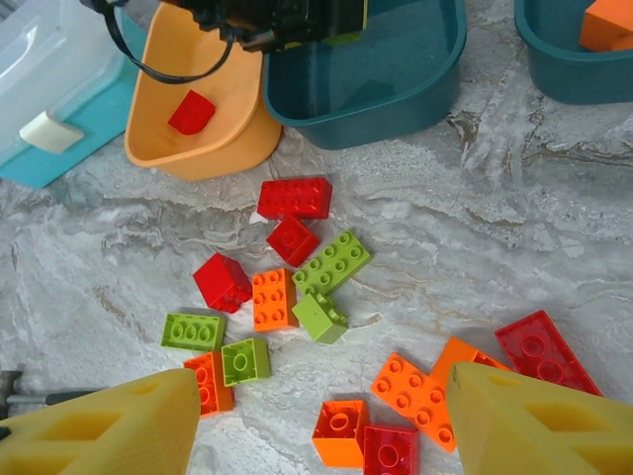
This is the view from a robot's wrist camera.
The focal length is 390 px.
How wide must the gripper open to fit around the red lego at (190, 112) in centimetres?
3.6
i need the depth for the red lego at (190, 112)
(in centimetres)
42.4
